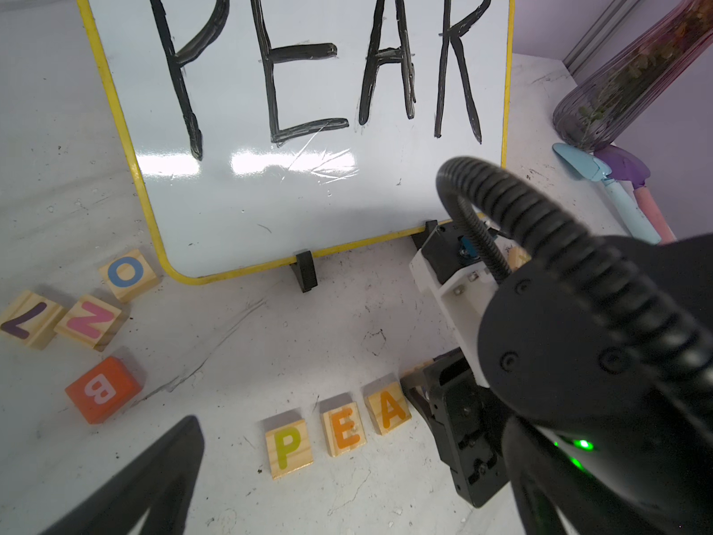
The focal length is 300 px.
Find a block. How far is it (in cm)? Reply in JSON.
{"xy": [107, 387], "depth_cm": 20.5}
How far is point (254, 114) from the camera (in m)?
0.229
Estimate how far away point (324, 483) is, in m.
0.230
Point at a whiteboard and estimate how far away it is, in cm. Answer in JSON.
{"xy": [330, 186], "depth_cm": 26.6}
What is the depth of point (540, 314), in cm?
9.4
